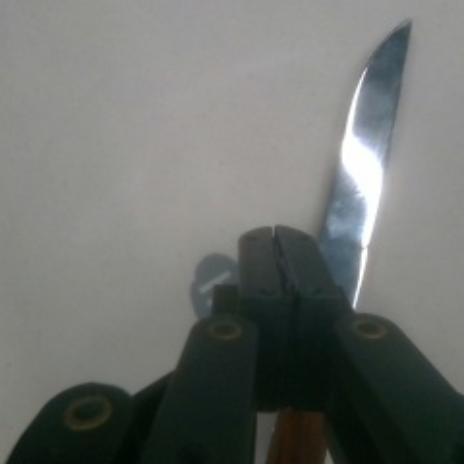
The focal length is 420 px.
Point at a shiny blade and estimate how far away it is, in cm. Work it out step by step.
Location: (364, 144)
Opposite edges: (342, 155), (385, 164)
Size in the image = √((385 - 342)² + (164 - 155)²) = 44 px
Physical size ≈ 1.4 cm
Distance = focal length × physical size / size in the image = 420 × 1.4 / 44 = 13.4 cm
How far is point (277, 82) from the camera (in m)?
0.139
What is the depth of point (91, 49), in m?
0.144
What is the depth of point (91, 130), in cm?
13.8
